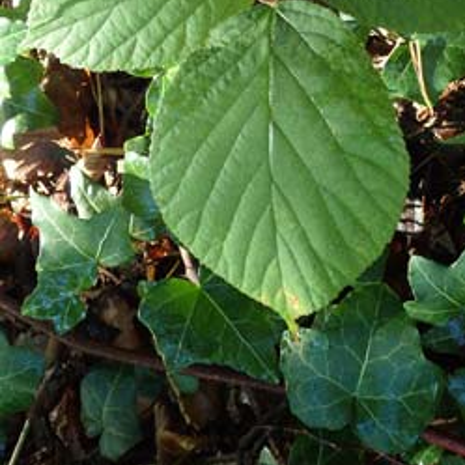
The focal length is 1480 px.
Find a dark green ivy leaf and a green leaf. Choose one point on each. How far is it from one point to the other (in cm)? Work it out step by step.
Dark green ivy leaf: at (363, 372), depth ≈ 41.3 cm
Green leaf: at (279, 155), depth ≈ 34.7 cm
Difference across the image ≈ 7.0 cm
Depth difference = 41.3 − 34.7 = 6.6 cm
Total distance = √(difference across the image² + depth difference²) = √(7.0² + 6.6²) = 9.6 cm
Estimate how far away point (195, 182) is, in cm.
34.9
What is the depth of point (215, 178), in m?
0.35
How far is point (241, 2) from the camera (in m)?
0.36
